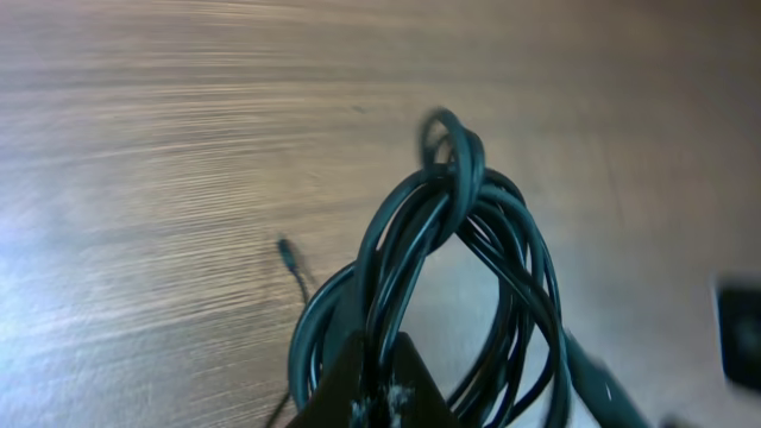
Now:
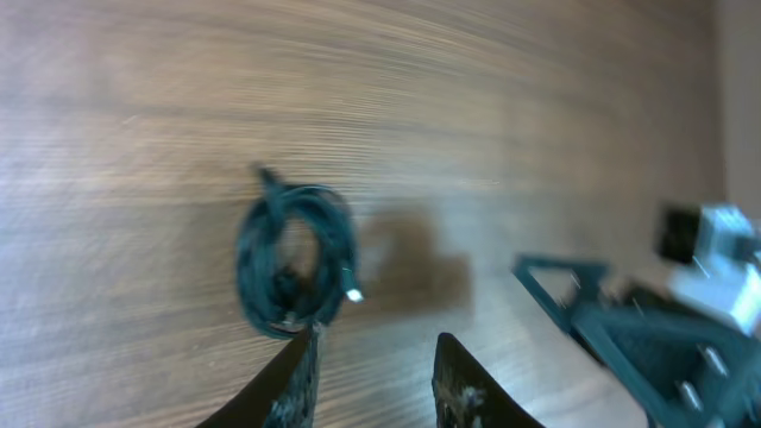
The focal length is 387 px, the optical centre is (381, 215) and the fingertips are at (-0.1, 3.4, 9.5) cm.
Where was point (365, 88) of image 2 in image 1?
[340, 167]
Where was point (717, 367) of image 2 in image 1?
out of view
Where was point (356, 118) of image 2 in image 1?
[336, 202]
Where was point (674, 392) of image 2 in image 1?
out of view
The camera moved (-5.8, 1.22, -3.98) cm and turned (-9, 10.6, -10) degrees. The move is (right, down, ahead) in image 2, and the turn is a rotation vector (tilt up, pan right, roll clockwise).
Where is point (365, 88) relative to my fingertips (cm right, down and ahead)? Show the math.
In image 1: (340, 167)
Lens distortion: small
Corrected for the turn = (340, 167) rotated by (9, -10.6, 10) degrees = (278, 87)
Shift in x = 278 − 365 = -87 px
Pixels from centre = 278 − 381 = -103 px
Depth = (focal length × move right − pixels from centre × move ahead) / shift = (387 × (-5.8) − (-103) × (-3.98)) / (-87) = (-2244.6 − 409.94) / (-87) = -2654.54 / (-87) = 30.5 cm
Right of the camera = (x − centre x) × depth / focal length = (365 − 381) × 30.5 / 387 = -1.3 cm
Down from the camera = (y − centre y) × depth / focal length = (88 − 215) × 30.5 / 387 = -10.0 cm
Offset = (right, down, depth) − fingertips = (-1.3, -10.0, 30.5) − (-0.1, 3.4, 9.5) = (-1.2, -13.4, 21.0) cm
Between the fingers? no
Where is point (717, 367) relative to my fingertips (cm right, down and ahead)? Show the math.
In image 1: out of view, so can't triangulate
Estimated depth ≈ 18.9 cm
Right of the camera ≈ 16.7 cm
Down from the camera ≈ 7.6 cm
Offset = (right, down, depth) − fingertips = (16.7, 7.6, 18.9) − (-0.1, 3.4, 9.5) = (16.8, 4.2, 9.4) cm
Between the fingers? no
